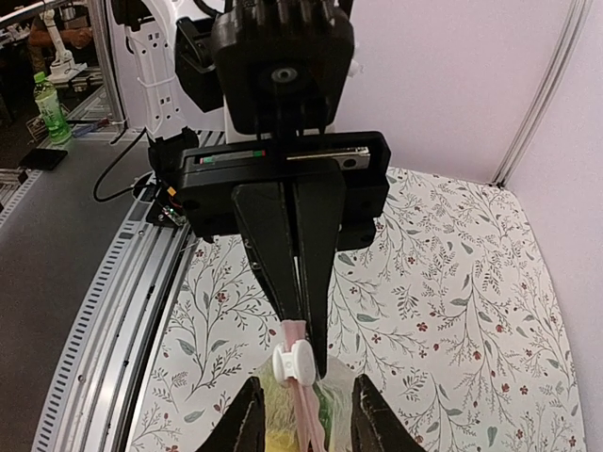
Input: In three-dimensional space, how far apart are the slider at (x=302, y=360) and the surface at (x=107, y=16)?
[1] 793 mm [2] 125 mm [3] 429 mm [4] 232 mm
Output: 1
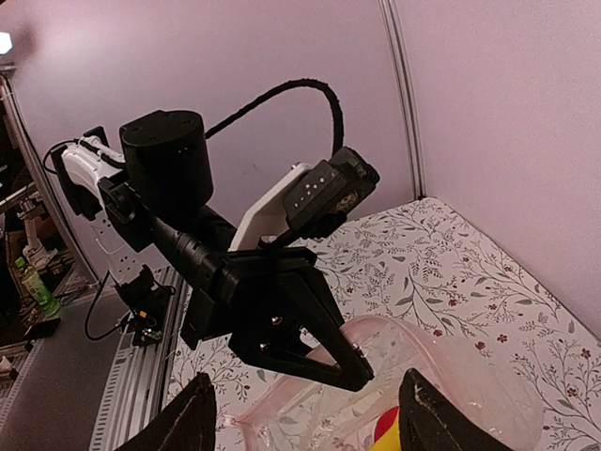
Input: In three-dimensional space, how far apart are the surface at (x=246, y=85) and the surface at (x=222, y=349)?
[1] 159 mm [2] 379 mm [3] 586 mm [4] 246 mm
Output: 3
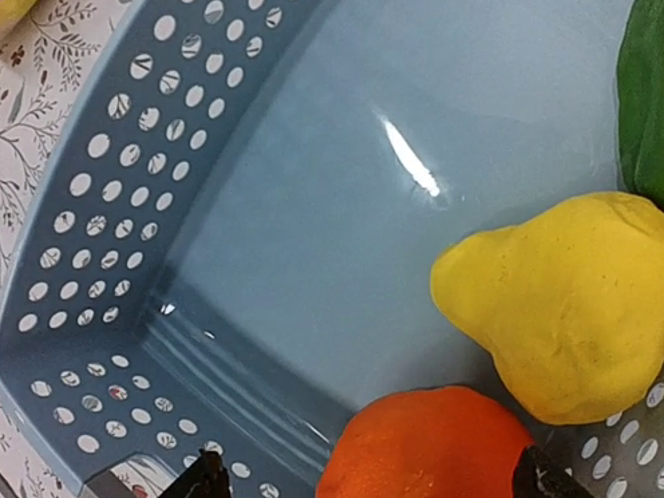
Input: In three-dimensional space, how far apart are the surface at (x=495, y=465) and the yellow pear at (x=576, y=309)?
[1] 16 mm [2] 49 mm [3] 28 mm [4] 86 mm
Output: 2
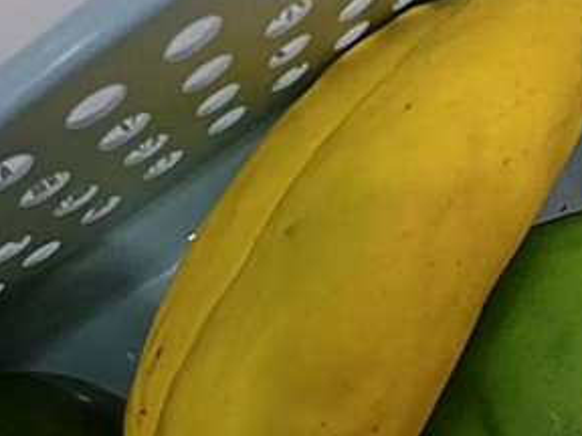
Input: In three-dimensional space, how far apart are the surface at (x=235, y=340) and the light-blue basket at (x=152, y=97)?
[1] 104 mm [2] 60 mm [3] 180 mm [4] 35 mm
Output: 4
